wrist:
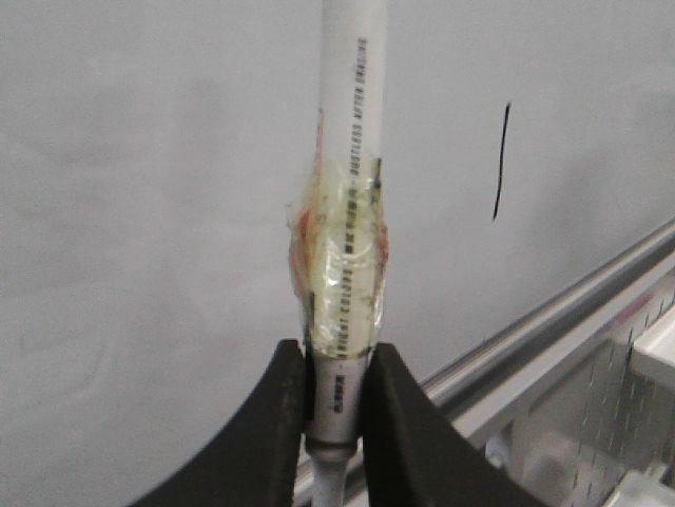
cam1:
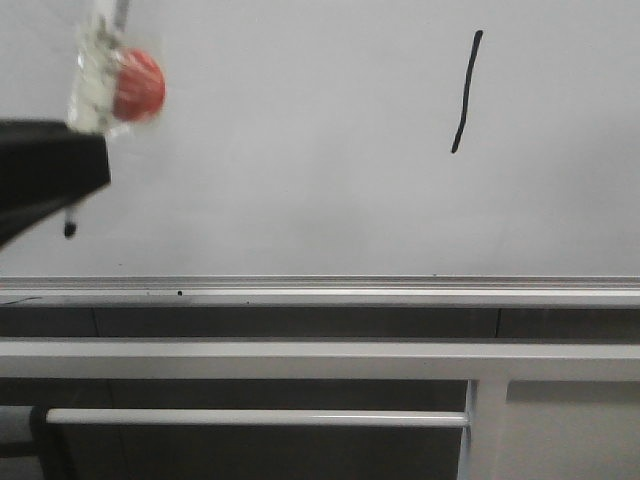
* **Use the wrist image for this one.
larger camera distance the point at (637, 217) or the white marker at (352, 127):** The point at (637, 217).
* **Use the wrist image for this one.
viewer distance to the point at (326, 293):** 10.9 centimeters.
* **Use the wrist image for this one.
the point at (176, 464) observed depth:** 17.3 centimeters.
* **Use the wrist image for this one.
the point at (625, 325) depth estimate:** 46.7 centimeters.
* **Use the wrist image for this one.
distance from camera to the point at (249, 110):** 16.1 centimeters.
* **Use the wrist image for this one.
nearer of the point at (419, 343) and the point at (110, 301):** The point at (110, 301).
